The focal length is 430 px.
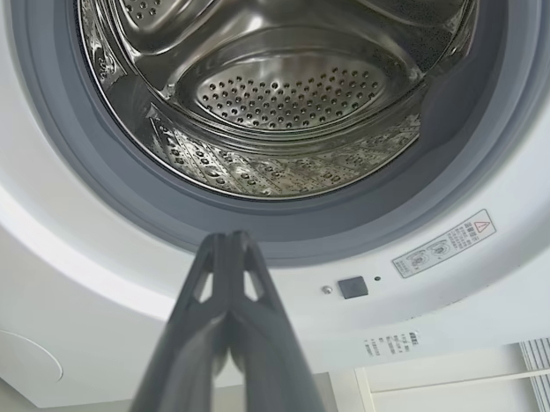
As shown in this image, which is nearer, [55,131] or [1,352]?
[55,131]

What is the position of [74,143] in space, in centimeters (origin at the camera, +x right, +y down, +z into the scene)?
(-15.3, -4.8, 32.1)

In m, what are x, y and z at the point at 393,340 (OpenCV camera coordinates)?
(0.105, 0.120, 0.393)

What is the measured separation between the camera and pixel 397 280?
14.74 inches

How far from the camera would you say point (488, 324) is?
0.37 m

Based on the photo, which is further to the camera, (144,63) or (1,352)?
(144,63)

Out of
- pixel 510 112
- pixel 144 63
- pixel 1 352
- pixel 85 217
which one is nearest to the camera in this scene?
pixel 510 112

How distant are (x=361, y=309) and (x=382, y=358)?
0.06 meters

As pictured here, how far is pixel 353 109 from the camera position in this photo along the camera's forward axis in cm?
71.0

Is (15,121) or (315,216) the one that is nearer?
(15,121)

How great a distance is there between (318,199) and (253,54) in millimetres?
365

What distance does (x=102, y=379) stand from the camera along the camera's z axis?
18.63 inches

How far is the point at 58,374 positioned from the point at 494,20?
1.741 ft

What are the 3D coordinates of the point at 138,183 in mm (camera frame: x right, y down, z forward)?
(-115, -19, 359)

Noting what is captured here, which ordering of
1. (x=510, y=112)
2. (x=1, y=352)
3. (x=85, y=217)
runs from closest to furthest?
1. (x=510, y=112)
2. (x=85, y=217)
3. (x=1, y=352)

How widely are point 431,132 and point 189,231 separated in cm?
21.2

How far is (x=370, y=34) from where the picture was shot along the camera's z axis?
0.66m

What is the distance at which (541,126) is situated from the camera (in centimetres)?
29.2

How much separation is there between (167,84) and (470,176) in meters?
0.53

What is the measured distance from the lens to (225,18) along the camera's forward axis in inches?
25.70

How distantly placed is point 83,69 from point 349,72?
0.45 m

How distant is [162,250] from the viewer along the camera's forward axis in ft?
1.23

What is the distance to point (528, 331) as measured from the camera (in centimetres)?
37.5
